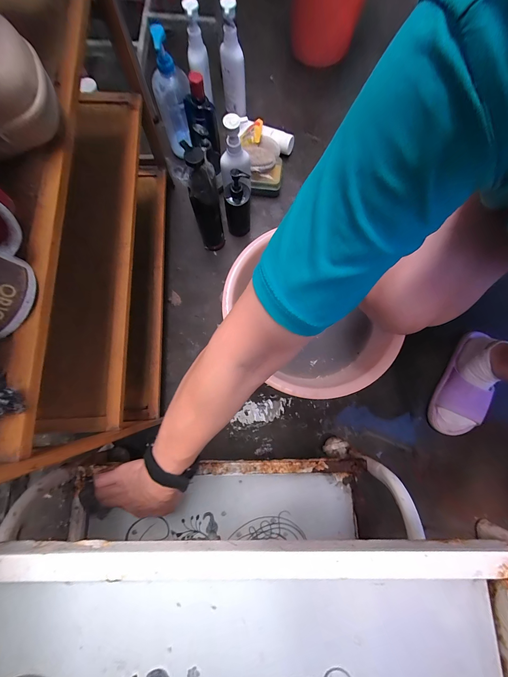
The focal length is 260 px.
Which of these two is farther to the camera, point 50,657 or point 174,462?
point 174,462

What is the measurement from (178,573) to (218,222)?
664 millimetres

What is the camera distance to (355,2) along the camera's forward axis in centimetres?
70.9

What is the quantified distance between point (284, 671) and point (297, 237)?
1.036 ft

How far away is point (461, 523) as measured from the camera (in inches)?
22.88

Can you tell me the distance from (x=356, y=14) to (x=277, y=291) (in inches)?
43.59

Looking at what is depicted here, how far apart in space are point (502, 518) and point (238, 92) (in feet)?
4.10

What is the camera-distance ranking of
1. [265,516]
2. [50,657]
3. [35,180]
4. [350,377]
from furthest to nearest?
1. [350,377]
2. [265,516]
3. [35,180]
4. [50,657]

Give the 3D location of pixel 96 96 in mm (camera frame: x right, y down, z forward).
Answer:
(-300, -462, 498)

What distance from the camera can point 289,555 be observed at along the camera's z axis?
200 mm

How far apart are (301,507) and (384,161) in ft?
1.70

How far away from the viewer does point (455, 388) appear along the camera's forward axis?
1.981 feet

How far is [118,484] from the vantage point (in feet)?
1.25

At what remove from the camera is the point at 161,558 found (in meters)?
0.20

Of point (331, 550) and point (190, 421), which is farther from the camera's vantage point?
point (190, 421)

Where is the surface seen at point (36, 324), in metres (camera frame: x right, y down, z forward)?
(-0.198, -0.013, 0.238)

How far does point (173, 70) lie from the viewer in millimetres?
595

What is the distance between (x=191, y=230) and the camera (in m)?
0.74

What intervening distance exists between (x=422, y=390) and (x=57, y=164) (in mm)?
804

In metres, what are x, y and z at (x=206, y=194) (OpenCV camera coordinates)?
(-0.101, -0.304, 0.550)

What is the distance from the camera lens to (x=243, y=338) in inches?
8.70

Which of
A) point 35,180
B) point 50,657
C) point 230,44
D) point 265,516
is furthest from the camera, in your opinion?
point 230,44

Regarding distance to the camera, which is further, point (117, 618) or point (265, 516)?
point (265, 516)
